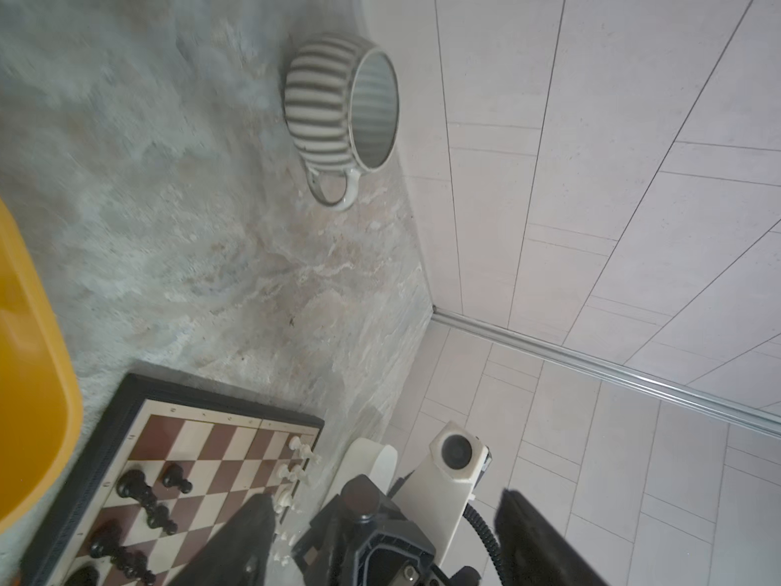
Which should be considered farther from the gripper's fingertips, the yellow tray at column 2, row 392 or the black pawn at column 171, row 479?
black pawn

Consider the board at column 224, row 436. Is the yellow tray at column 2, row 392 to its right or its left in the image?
left

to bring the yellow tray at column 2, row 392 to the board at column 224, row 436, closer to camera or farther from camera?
farther

